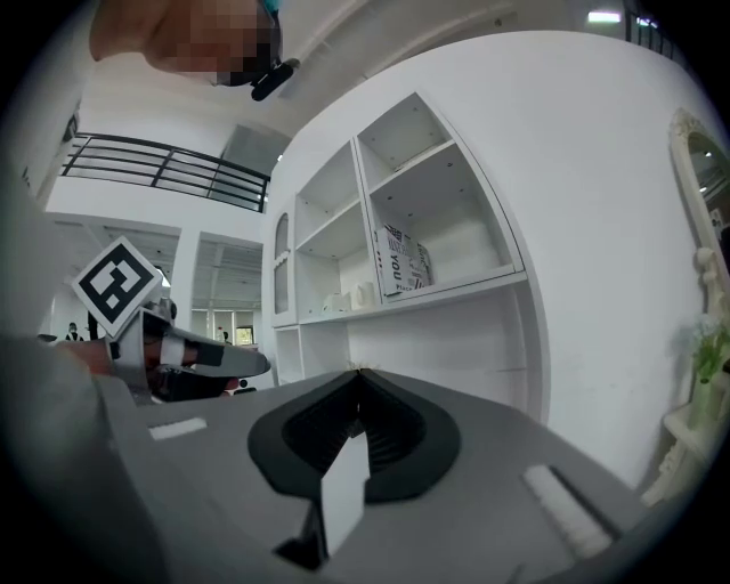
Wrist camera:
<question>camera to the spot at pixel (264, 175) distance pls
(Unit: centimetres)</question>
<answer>Estimated at 209.6 centimetres.</answer>
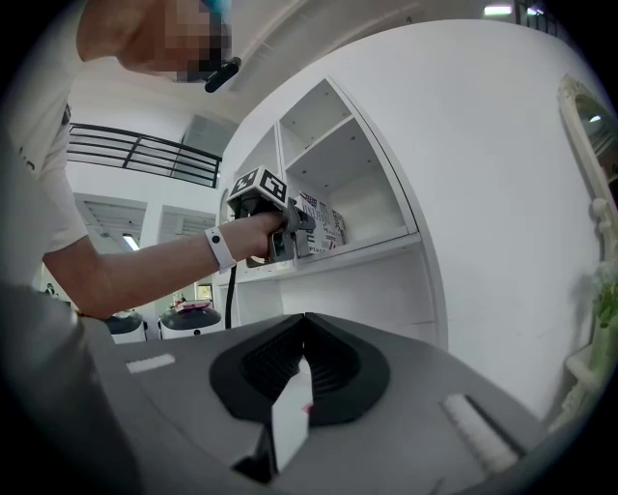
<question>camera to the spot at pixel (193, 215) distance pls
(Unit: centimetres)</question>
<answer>Estimated at 184.8 centimetres.</answer>
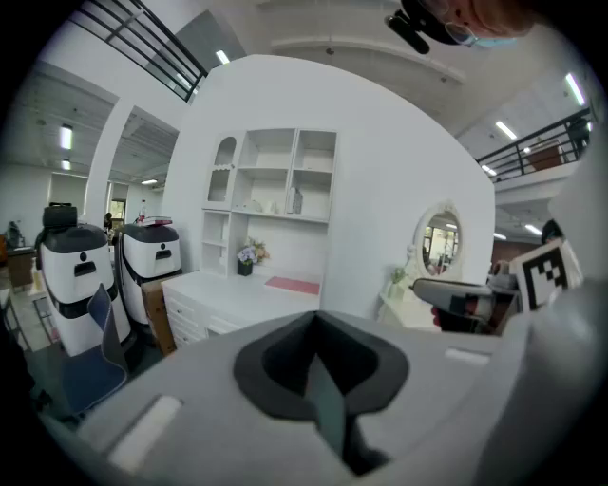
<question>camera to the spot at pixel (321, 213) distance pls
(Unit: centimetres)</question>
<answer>Estimated at 111.1 centimetres.</answer>
